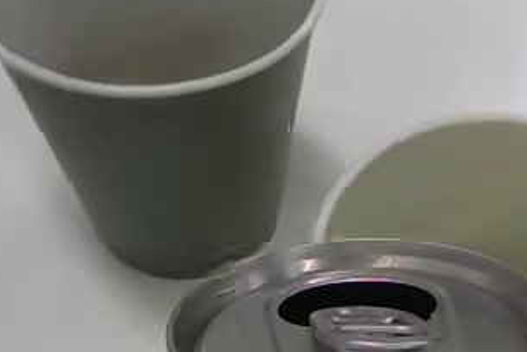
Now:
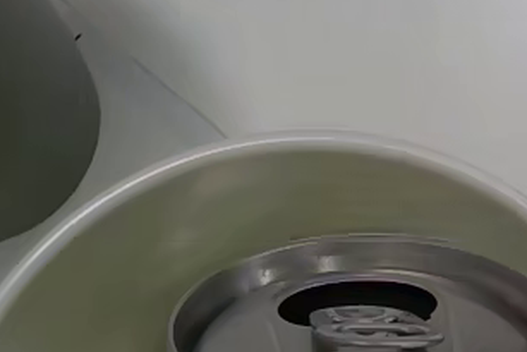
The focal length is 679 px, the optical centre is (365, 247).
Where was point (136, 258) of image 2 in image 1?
[401, 186]
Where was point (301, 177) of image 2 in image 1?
[504, 148]
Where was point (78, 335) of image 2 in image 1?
[361, 225]
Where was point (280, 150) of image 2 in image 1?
[504, 119]
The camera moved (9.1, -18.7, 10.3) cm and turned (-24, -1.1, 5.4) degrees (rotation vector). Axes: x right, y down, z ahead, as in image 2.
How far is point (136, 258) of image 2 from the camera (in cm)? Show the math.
Same point in image 1: (401, 186)
Lens distortion: small
Without the rotation = (401, 186) rotated by (24, 1.1, -5.4) degrees = (399, -136)
Parallax in y = -136 − 258 = -394 px
Pixels from centre = -136 − 247 = -383 px
Depth = (focal length × move down − pixels from centre × move ahead) / parallax = (679 × (-18.7) − (-383) × 10.3) / (-394) = (-12697.3 − (-3944.9)) / (-394) = -8752.4 / (-394) = 22.2 cm
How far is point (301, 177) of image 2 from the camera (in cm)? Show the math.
Same point in image 1: (504, 148)
Lens distortion: small
Without the rotation = (504, 148) rotated by (24, 1.1, -5.4) degrees = (517, -200)
Parallax in y = -200 − 177 = -377 px
Pixels from centre = -200 − 247 = -447 px
Depth = (focal length × move down − pixels from centre × move ahead) / parallax = (679 × (-18.7) − (-447) × 10.3) / (-377) = (-12697.3 − (-4604.1)) / (-377) = -8093.2 / (-377) = 21.5 cm
